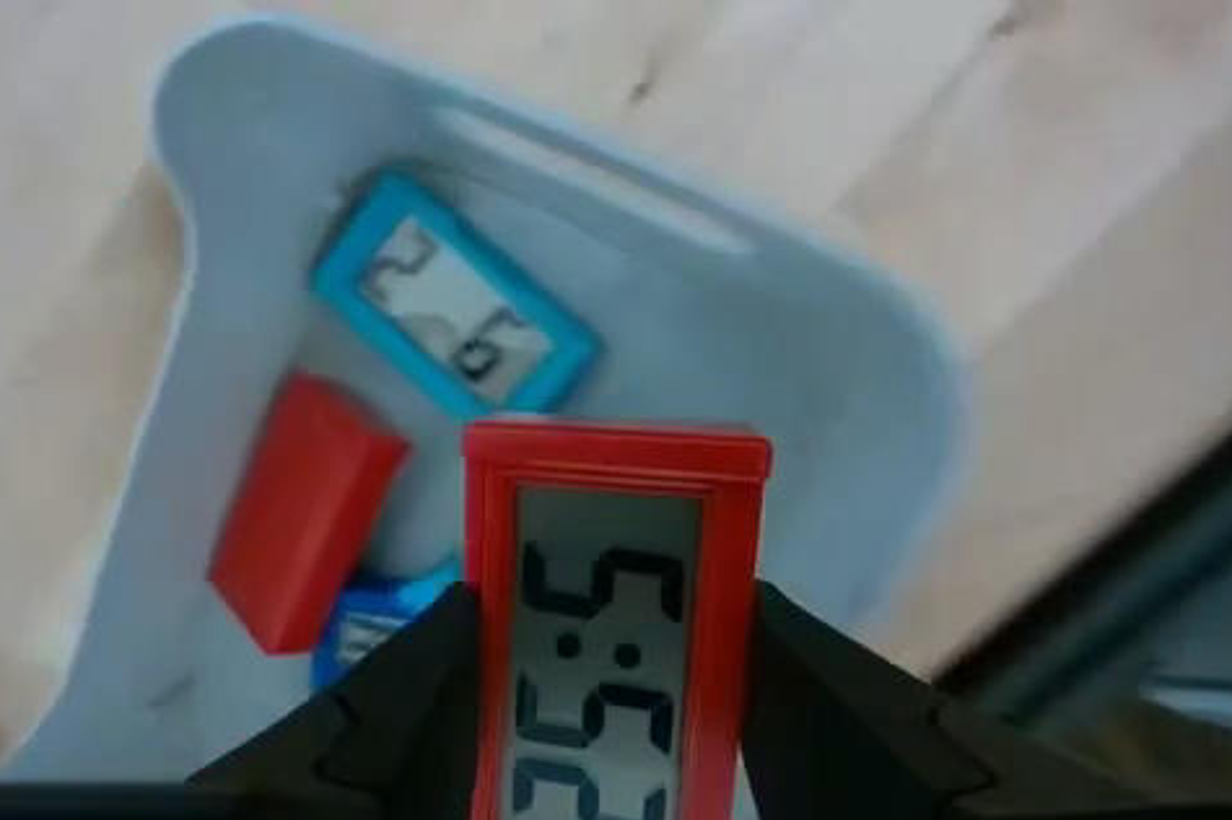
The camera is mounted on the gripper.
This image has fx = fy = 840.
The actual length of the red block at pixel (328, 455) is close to six centimetres.
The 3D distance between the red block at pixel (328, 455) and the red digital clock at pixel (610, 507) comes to twelve centimetres.
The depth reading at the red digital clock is ten centimetres.
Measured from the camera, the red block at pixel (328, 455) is twenty centimetres away.
